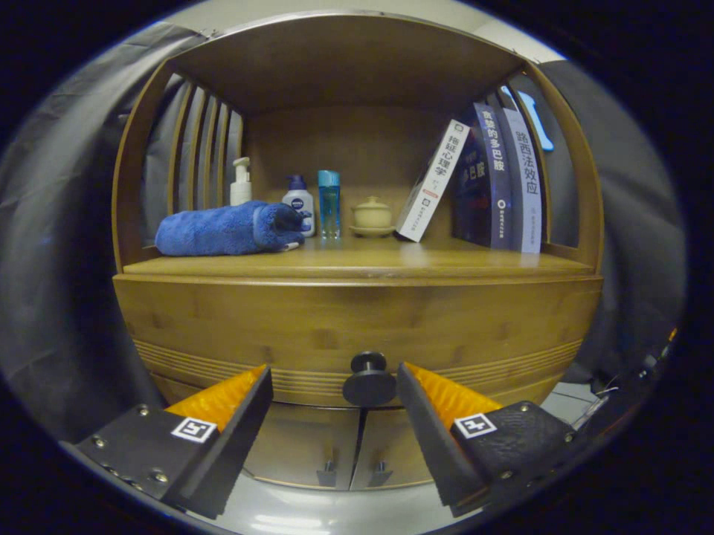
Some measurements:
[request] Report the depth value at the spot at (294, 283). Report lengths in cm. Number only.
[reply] 17.0
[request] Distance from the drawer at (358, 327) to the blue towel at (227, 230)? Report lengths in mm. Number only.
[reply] 171
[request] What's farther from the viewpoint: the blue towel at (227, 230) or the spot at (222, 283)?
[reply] blue towel at (227, 230)
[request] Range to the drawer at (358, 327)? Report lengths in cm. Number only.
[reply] 17.5
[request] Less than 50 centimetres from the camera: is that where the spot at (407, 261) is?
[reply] Yes
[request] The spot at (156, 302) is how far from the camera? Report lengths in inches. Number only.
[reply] 6.6
